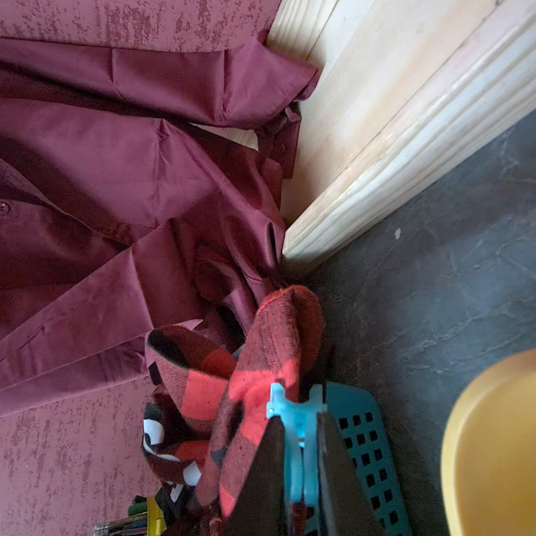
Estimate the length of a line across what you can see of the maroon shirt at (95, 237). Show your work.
Physical span ≈ 35.0 cm
Opposite edges: (95, 47), (95, 388)
Span in pixels = 388 - 47 = 341 px
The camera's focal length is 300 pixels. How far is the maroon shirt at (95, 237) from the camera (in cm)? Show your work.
Distance = focal length * physical span / span in pixels = 300 * 35.0 / 341 = 30.8 cm
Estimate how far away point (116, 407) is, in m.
0.707
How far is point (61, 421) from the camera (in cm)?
65.2
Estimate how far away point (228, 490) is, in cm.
15.2
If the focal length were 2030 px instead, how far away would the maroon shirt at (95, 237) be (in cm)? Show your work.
Distance = focal length * physical span / span in pixels = 2030 * 35.0 / 341 = 208.4 cm
